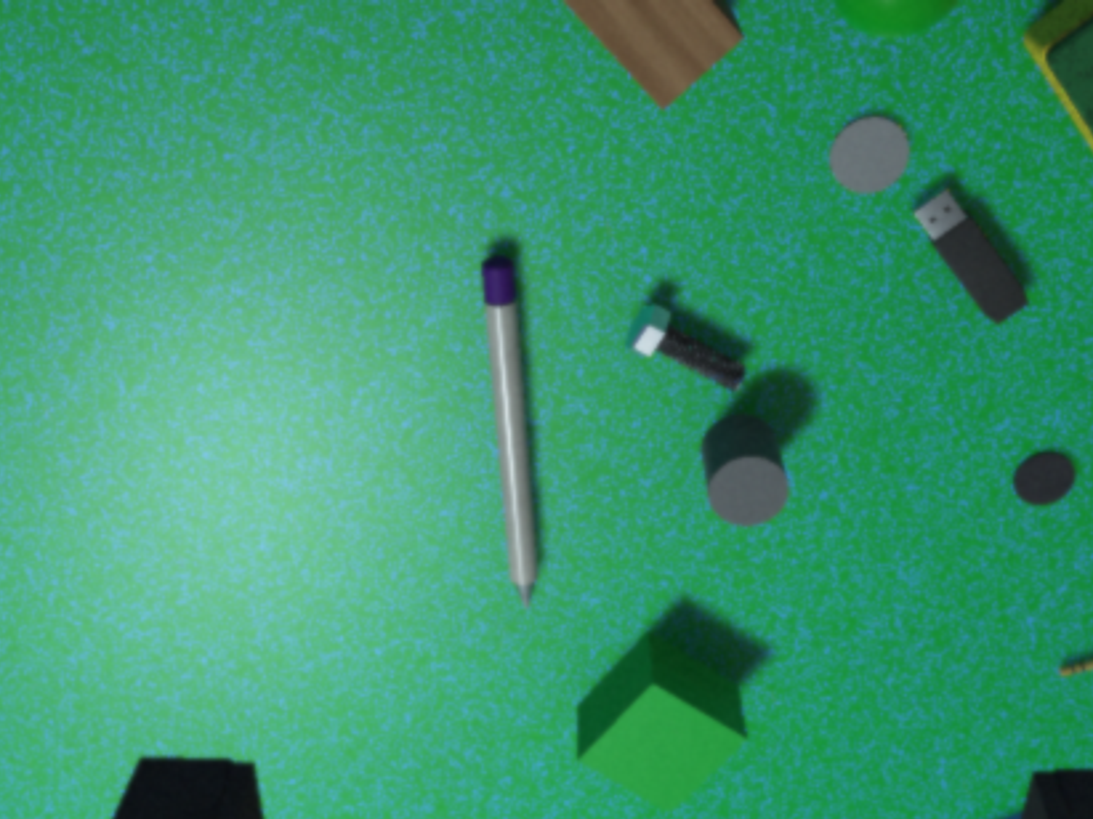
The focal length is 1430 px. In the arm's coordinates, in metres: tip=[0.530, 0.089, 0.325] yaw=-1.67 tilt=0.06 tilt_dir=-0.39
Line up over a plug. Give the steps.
Plug: at (971, 256)
Going straight down, the gripper lands at: (589, 23)
Error right in the image: about 0.121 m
Error up in the image: about -0.077 m
Image right, in the arm's axes = (cos(yaw), sin(yaw)) = (cos(-1.67), sin(-1.67)) = (-0.099, -0.995)
Image up, in the arm's axes = (-sin(yaw), cos(yaw)) = (0.995, -0.099)
Move = error right * image right + error up * image up = 0.121 * (-0.099, -0.995) + (-0.077) * (0.995, -0.099) = (-0.089, -0.113) m
Target = tip + move = (0.530, 0.089) + (-0.089, -0.113) = (0.441, -0.024) m
Distance to move = sqrt((-0.089)^2 + (-0.113)^2) = 0.144 m
Lined up already (within 0.02 m)? 0.144 >= 0.02, so no
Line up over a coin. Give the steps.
Coin: at (868, 155)
Going straight down, the gripper lands at: (589, 23)
Error right in the image: about 0.086 m
Error up in the image: about -0.047 m
Image right, in the arm's axes = (cos(yaw), sin(yaw)) = (cos(-1.67), sin(-1.67)) = (-0.099, -0.995)
Image up, in the arm's axes = (-sin(yaw), cos(yaw)) = (0.995, -0.099)
Move = error right * image right + error up * image up = 0.086 * (-0.099, -0.995) + (-0.047) * (0.995, -0.099) = (-0.055, -0.081) m
Target = tip + move = (0.530, 0.089) + (-0.055, -0.081) = (0.475, 0.008) m
Distance to move = sqrt((-0.055)^2 + (-0.081)^2) = 0.098 m
Lined up already (within 0.02 m)? 0.098 >= 0.02, so no
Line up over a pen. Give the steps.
Pen: at (511, 421)
Going straight down, the gripper lands at: (589, 23)
Error right in the image: about -0.025 m
Error up in the image: about -0.135 m
Image right, in the arm's axes = (cos(yaw), sin(yaw)) = (cos(-1.67), sin(-1.67)) = (-0.099, -0.995)
Image up, in the arm's axes = (-sin(yaw), cos(yaw)) = (0.995, -0.099)
Move = error right * image right + error up * image up = -0.025 * (-0.099, -0.995) + (-0.135) * (0.995, -0.099) = (-0.132, 0.038) m
Target = tip + move = (0.530, 0.089) + (-0.132, 0.038) = (0.398, 0.127) m
Distance to move = sqrt((-0.132)^2 + 0.038^2) = 0.137 m
Lined up already (within 0.02 m)? 0.137 >= 0.02, so no
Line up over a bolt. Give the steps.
Bolt: at (682, 349)
Going straight down, the gripper lands at: (589, 23)
Error right in the image: about 0.031 m
Error up in the image: about -0.108 m
Image right, in the arm's axes = (cos(yaw), sin(yaw)) = (cos(-1.67), sin(-1.67)) = (-0.099, -0.995)
Image up, in the arm's axes = (-sin(yaw), cos(yaw)) = (0.995, -0.099)
Move = error right * image right + error up * image up = 0.031 * (-0.099, -0.995) + (-0.108) * (0.995, -0.099) = (-0.111, -0.020) m
Target = tip + move = (0.530, 0.089) + (-0.111, -0.020) = (0.419, 0.069) m
Distance to move = sqrt((-0.111)^2 + (-0.020)^2) = 0.113 m
Lined up already (within 0.02 m)? 0.113 >= 0.02, so no
